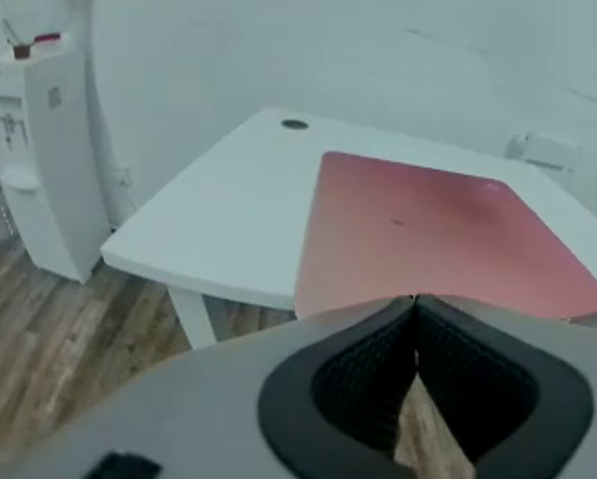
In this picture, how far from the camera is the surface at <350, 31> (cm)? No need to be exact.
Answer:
Around 66 centimetres.
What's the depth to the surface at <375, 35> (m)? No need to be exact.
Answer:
Around 0.65 metres.
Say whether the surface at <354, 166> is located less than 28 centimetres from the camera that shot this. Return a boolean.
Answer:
False
